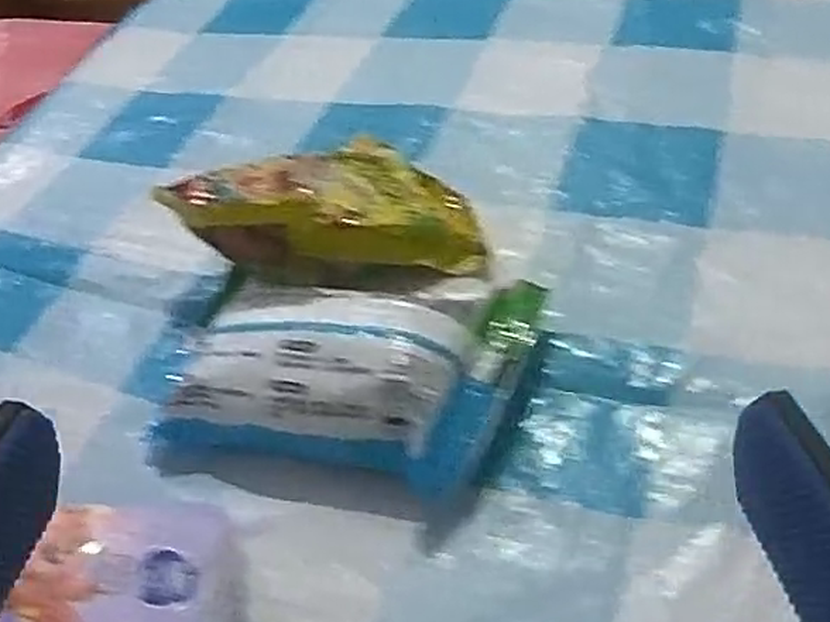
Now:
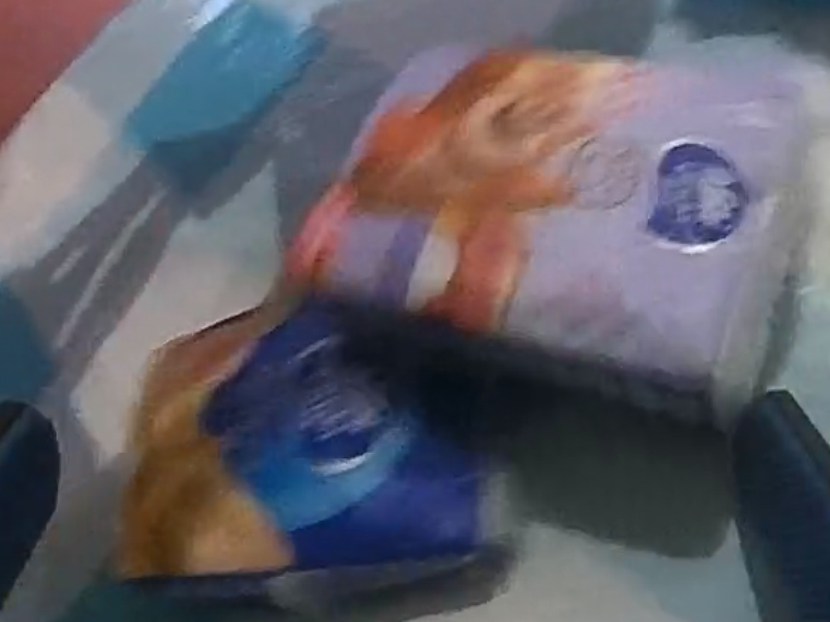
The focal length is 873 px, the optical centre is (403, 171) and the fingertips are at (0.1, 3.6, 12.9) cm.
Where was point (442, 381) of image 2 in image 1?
out of view
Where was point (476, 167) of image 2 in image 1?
[39, 578]
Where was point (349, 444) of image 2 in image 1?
out of view
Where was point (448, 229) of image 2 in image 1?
[28, 613]
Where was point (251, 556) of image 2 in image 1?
out of view
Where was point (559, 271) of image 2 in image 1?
out of view
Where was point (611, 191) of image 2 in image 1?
[119, 582]
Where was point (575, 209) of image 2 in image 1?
[100, 596]
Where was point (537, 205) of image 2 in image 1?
[79, 596]
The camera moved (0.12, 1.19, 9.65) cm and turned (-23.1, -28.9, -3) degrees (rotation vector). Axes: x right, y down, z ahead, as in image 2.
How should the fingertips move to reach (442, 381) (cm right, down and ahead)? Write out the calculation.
In image 1: out of view, so can't triangulate
Depth by eye ≈ 13.9 cm
Right of the camera = (x - centre x) · depth / focal length = (442 - 403) · 13.9 / 873 = 0.6 cm
Down from the camera = (y - centre y) · depth / focal length = (381 - 171) · 13.9 / 873 = 3.3 cm
From the fingertips = (right, down, depth) - fingertips = (0.6, 3.3, 13.9) - (0.1, 3.6, 12.9) = (0.5, -0.3, 1.0) cm
Between the fingers? maybe
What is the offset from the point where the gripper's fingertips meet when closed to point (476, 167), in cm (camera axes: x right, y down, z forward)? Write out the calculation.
In image 1: (39, 578)
Lens distortion: too large to triangulate
Depth by eye ≈ 12.9 cm
Right of the camera = (x - centre x) · depth / focal length = (476 - 403) · 12.9 / 873 = 1.1 cm
Down from the camera = (y - centre y) · depth / focal length = (167 - 171) · 12.9 / 873 = -0.1 cm
From the fingertips = (right, down, depth) - fingertips = (1.1, -0.1, 12.9) - (0.1, 3.6, 12.9) = (1.0, -3.7, 0.0) cm
Between the fingers? no
